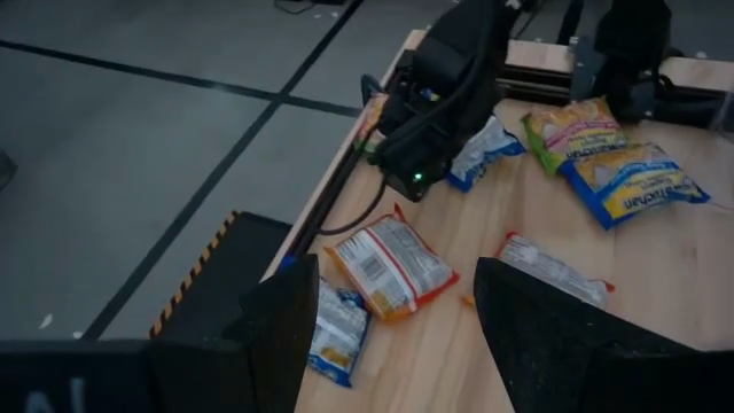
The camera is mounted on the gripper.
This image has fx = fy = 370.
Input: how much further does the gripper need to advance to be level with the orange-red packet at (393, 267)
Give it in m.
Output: Something like 0.299 meters.
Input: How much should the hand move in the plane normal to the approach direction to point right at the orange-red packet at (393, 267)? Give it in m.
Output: It's 0.018 meters to the right and 0.163 meters down.
